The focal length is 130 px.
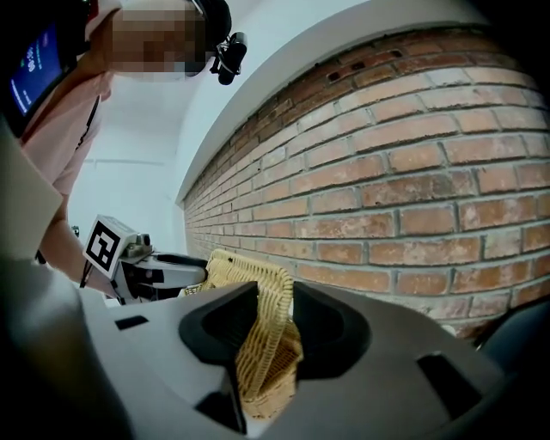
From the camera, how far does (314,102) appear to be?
0.924 ft

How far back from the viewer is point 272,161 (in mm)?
403

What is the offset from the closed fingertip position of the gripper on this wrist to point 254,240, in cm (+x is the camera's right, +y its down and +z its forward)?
(-7.0, 2.9, 37.4)

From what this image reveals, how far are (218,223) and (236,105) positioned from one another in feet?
1.968

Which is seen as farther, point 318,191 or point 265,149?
point 265,149

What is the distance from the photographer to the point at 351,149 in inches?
9.32

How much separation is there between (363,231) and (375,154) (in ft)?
0.516

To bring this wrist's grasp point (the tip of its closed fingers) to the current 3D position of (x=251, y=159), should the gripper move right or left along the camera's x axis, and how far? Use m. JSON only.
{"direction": "left", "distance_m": 0.089}

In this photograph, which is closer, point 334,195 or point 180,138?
point 334,195

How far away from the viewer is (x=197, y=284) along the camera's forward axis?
0.158 meters

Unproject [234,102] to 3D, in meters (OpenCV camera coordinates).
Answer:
(-0.146, -0.409, 0.358)

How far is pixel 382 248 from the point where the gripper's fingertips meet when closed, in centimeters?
23.3

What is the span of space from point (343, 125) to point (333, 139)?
1.66 inches

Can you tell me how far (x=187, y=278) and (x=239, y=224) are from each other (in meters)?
0.417

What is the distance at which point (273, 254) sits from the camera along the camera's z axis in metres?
0.413

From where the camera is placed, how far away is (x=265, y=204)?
433mm

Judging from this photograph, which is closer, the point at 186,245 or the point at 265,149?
the point at 265,149

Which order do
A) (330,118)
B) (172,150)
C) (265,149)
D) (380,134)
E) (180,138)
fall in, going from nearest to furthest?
(380,134) → (330,118) → (265,149) → (180,138) → (172,150)

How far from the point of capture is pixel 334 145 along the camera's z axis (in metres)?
0.263

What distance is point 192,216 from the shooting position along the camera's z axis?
1269 millimetres

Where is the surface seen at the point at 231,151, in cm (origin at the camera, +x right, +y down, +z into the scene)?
(-22.5, -34.4, 60.8)

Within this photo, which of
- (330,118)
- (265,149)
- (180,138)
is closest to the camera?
(330,118)

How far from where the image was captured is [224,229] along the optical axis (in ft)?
2.199

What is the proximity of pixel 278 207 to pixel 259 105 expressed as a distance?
0.406m

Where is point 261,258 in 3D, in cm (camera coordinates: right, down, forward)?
(-5.0, 14.4, 45.6)

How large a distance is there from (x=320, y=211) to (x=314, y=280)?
17.5cm

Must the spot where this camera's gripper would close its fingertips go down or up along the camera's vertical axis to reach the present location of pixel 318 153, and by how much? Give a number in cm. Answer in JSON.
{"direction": "up", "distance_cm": 21.4}
